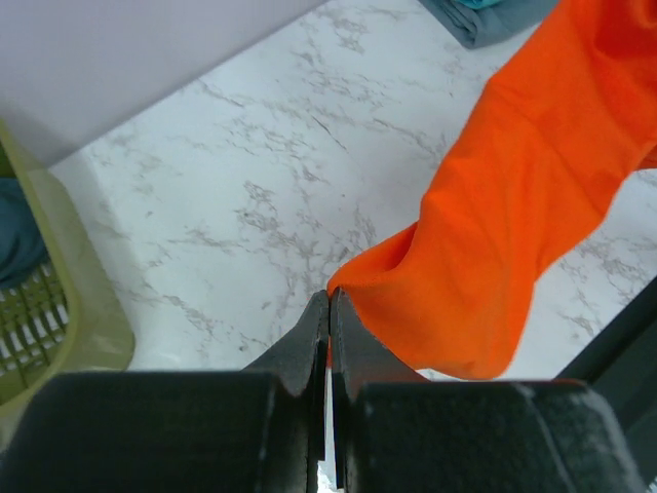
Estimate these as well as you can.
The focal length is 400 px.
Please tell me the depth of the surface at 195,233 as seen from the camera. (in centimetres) About 58.3 cm.
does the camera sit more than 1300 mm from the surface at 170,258 No.
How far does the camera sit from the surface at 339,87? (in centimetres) About 67.1 cm.
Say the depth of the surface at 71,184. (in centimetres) About 61.5 cm.
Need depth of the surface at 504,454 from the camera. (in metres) About 0.030 m.
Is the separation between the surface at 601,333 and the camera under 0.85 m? Yes.
